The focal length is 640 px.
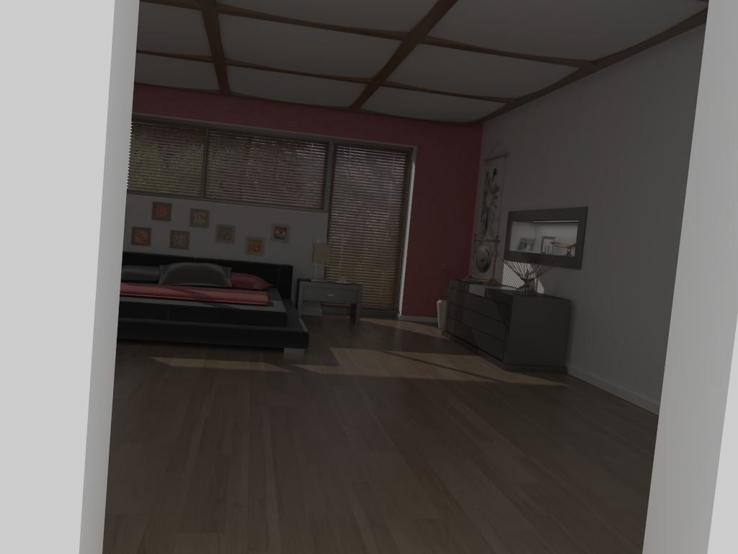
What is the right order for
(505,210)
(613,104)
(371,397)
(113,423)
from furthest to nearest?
(505,210) → (613,104) → (371,397) → (113,423)

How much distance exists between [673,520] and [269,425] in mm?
2104

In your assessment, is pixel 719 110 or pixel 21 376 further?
pixel 719 110

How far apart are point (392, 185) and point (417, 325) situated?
5.83 feet

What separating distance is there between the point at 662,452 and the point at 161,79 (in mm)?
6019

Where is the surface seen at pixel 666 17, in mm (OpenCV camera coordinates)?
(1698, -1480, 3650)

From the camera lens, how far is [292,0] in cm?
381

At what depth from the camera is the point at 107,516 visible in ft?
6.71

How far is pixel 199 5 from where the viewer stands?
415 centimetres

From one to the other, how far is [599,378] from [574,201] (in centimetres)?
152

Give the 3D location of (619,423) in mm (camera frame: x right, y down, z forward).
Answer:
(1487, 871, 3795)

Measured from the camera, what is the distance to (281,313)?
511 centimetres

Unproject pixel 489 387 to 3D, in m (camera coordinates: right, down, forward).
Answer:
(0.85, 0.77, 4.48)

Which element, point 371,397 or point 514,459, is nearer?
point 514,459

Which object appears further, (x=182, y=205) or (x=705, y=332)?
(x=182, y=205)

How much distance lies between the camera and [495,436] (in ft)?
10.9

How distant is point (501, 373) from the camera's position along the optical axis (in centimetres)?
501

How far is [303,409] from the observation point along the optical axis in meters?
3.49

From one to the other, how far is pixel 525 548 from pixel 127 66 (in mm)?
1837

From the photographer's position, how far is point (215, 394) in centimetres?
363

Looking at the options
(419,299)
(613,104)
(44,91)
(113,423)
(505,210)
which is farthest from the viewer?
(419,299)

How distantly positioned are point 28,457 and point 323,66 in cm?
468

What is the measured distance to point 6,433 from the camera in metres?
1.04
